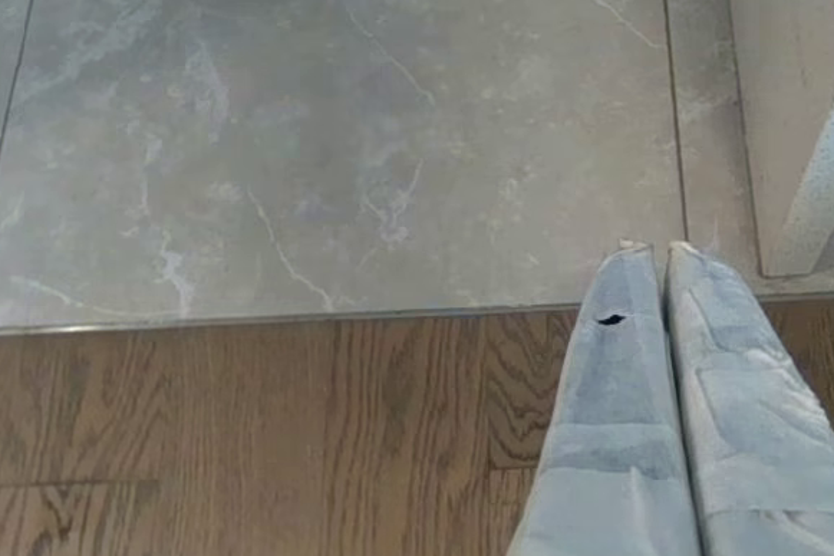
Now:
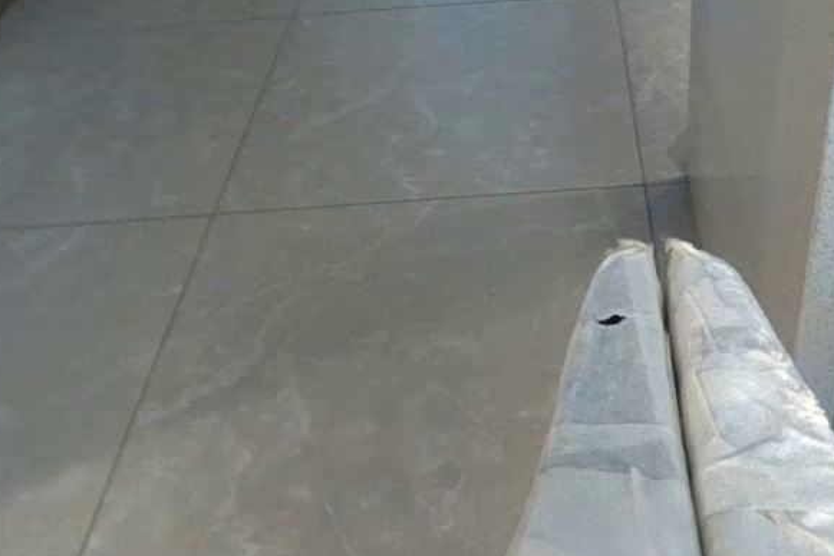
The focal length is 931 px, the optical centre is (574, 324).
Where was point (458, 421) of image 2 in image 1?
[409, 101]
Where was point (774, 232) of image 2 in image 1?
out of view
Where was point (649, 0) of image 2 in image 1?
out of view
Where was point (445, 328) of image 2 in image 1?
out of view
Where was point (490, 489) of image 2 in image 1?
[448, 189]
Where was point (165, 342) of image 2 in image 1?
out of view
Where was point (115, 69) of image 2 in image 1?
out of view
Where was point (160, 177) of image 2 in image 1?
out of view
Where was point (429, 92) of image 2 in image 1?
out of view
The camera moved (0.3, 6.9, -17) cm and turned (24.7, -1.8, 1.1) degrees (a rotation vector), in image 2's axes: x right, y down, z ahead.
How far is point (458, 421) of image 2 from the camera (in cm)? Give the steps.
Same point in image 1: (409, 101)
Lens distortion: small
Without the rotation = (409, 101) rotated by (-24.7, 1.8, -1.1) degrees = (440, 512)
Parallax in y = 512 − 421 = 91 px
Pixels from centre = 512 − 324 = 188 px
Depth = (focal length × move down − pixels from centre × move ahead) ÷ parallax = (931 × 6.9 − 188 × (-17)) ÷ 91 = (6423.9 − (-3196)) ÷ 91 = 9619.9 ÷ 91 = 105.7 cm
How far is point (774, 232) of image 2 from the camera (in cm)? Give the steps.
Same point in image 1: out of view, so can't triangulate
Depth by eye ≈ 75.9 cm
